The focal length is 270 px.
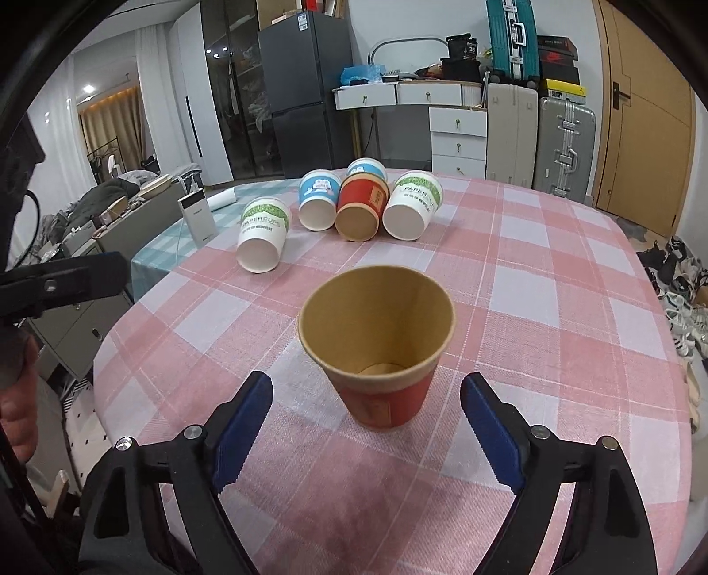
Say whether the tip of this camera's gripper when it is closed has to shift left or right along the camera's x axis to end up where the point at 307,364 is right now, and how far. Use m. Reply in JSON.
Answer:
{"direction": "left", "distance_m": 0.048}

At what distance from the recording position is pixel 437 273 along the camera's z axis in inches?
10.92

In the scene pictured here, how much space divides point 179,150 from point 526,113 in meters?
3.332

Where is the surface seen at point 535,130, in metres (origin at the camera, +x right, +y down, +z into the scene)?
(0.958, -0.994, 1.077)

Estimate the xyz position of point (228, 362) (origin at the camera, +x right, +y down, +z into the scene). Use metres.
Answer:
(-0.123, 0.050, 0.217)

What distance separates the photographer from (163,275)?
0.588 meters

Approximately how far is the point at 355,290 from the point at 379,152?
7.481 feet

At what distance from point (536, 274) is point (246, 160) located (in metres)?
2.739

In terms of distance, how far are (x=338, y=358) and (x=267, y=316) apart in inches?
5.10

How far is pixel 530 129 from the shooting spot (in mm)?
1089

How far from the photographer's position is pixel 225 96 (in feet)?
5.670

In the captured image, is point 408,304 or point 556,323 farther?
point 556,323

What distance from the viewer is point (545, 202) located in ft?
1.355

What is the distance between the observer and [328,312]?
0.145m

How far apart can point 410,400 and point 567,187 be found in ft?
5.655

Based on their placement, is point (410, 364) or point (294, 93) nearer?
point (410, 364)

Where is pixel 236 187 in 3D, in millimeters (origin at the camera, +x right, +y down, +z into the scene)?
(-573, -526, 1024)

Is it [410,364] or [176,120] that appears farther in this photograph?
[176,120]

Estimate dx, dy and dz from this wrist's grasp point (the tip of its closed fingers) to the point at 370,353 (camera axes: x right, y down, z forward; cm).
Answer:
(0.2, -0.4, 5.4)

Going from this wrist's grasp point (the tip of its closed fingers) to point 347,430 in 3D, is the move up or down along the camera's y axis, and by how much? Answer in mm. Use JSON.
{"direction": "down", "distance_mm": 46}

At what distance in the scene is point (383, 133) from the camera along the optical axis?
1917 millimetres

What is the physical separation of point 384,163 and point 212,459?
7.821 feet

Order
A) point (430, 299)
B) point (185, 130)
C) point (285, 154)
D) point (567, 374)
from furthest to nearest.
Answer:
point (185, 130), point (285, 154), point (567, 374), point (430, 299)

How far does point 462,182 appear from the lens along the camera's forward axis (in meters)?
0.493

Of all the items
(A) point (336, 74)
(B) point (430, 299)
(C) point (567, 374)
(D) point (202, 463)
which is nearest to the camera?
(D) point (202, 463)

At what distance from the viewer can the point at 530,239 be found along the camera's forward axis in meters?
0.315

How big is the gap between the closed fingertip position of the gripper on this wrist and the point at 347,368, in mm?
43
